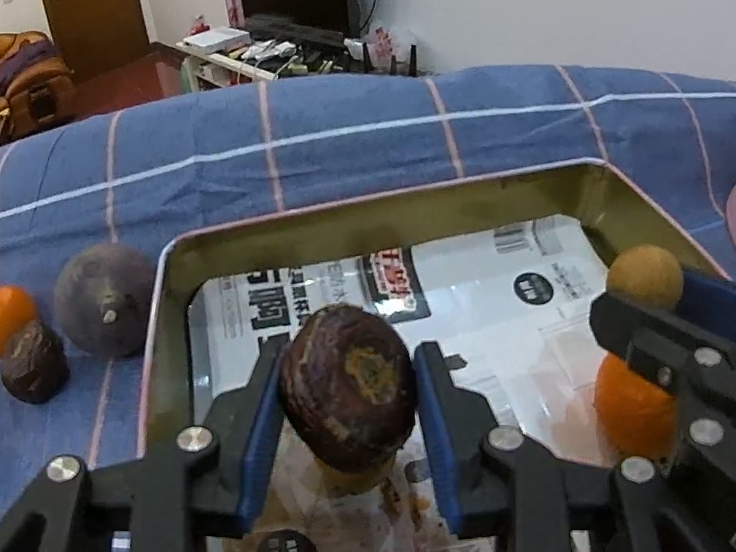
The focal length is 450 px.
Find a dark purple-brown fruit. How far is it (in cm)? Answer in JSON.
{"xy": [346, 388], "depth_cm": 9.7}
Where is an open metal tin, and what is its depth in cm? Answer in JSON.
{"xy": [165, 283], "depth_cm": 15.0}
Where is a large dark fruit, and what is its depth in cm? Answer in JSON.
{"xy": [103, 301], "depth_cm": 15.0}
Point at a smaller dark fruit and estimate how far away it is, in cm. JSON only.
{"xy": [32, 364], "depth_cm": 15.0}
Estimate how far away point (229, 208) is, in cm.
21.1
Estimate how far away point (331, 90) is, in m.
0.228
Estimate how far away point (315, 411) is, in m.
0.094
